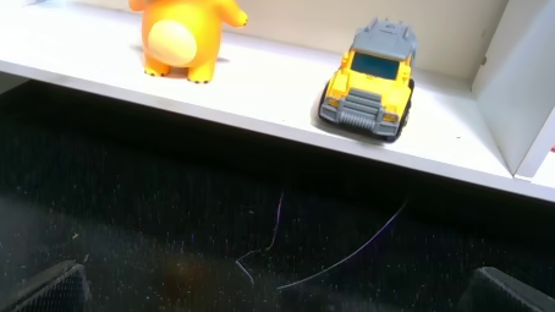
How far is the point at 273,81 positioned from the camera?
36.6 centimetres

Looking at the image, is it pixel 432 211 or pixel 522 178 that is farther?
pixel 432 211

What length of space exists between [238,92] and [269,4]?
0.535 ft

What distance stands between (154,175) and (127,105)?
143mm

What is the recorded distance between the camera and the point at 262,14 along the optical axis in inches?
17.94

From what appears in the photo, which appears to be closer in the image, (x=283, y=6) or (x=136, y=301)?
(x=136, y=301)

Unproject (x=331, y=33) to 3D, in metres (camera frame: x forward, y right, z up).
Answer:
(0.449, 0.060, 0.135)

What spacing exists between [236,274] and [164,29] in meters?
0.195

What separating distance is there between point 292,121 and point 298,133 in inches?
0.43

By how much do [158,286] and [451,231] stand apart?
0.258 meters

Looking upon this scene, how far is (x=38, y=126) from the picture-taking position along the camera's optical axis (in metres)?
0.412

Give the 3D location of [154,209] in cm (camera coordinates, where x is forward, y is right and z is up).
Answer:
(33.3, -10.6, -4.6)

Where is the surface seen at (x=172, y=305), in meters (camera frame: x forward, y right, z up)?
(0.258, -0.070, -0.100)

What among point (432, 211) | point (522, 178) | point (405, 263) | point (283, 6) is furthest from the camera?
point (283, 6)

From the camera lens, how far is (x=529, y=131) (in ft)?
0.908

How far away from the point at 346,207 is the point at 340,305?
0.364 ft

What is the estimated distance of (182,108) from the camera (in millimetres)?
312

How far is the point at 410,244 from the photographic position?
0.342 metres

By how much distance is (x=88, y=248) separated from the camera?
28.6cm

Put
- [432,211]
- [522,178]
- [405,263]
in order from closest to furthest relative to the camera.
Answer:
[522,178] < [405,263] < [432,211]

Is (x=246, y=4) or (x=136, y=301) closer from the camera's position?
(x=136, y=301)

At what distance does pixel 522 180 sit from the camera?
0.280m

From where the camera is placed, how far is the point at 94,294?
255 mm
